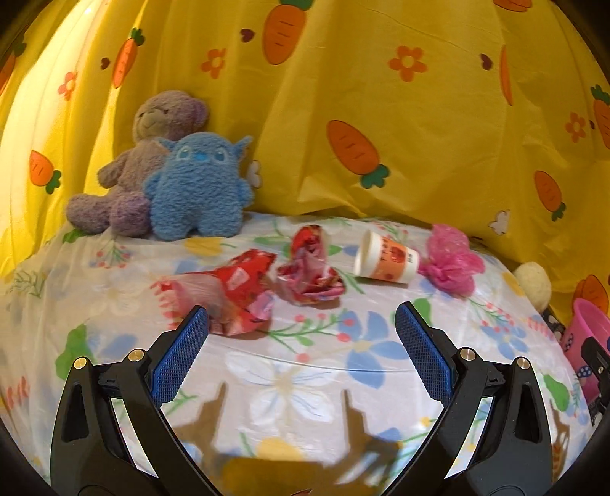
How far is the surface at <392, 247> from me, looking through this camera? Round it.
About 30 cm.
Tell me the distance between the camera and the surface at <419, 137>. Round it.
About 37 cm.
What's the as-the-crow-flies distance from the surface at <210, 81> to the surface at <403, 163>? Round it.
About 48 cm.
